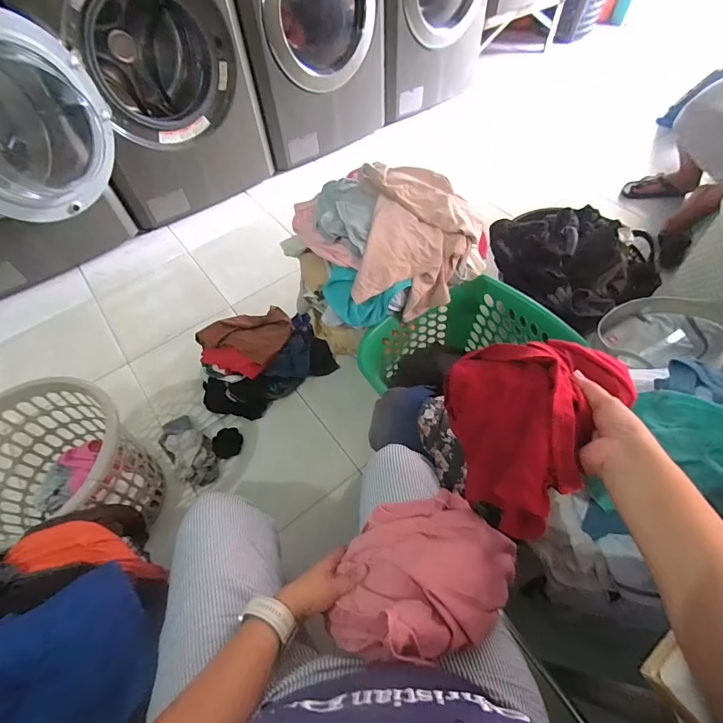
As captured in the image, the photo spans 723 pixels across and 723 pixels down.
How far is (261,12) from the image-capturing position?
138.9 centimetres

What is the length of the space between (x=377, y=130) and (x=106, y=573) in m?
2.174

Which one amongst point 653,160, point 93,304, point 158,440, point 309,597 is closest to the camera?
point 309,597

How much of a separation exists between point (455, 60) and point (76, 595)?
98.90 inches

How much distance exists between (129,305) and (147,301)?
66mm

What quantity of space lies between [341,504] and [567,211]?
3.311ft

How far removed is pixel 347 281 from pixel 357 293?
3.3 cm

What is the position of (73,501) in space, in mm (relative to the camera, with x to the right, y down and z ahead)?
(-554, 270, 748)

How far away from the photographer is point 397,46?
1.765 metres

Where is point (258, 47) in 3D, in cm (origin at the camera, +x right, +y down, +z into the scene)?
(-38.8, -119.0, 147.1)

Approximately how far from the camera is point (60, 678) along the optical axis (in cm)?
46.0

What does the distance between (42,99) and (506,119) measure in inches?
80.29

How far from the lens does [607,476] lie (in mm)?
382

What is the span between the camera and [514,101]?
7.075 ft

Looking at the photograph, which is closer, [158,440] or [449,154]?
[158,440]

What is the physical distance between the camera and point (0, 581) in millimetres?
549

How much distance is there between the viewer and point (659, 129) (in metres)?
1.852

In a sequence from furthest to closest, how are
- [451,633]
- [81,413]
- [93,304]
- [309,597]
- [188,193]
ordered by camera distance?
[188,193]
[93,304]
[81,413]
[309,597]
[451,633]

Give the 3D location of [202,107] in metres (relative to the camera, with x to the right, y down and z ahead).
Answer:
(-0.621, -0.992, 1.516)

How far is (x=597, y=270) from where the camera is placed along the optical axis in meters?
1.104

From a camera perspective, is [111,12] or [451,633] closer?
[451,633]

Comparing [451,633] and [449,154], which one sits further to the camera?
[449,154]

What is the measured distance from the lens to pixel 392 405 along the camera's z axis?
2.374 ft
